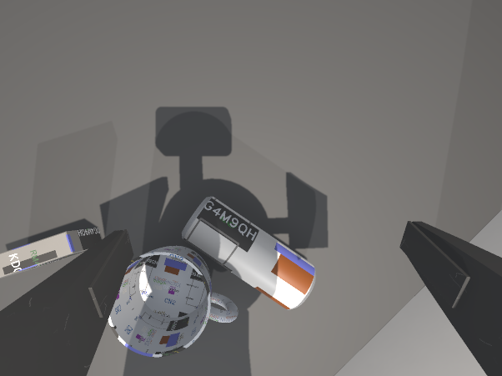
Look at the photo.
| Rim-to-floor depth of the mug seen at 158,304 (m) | 0.070 |
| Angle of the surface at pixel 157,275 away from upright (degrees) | 90 |
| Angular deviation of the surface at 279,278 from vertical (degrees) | 85 |
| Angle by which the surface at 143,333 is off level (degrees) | 88 |
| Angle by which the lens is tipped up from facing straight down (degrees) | 8 |
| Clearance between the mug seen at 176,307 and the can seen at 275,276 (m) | 0.005 |
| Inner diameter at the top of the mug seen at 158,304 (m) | 0.080 |
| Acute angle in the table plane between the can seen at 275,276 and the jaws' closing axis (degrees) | 36 |
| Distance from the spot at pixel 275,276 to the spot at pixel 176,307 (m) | 0.116 |
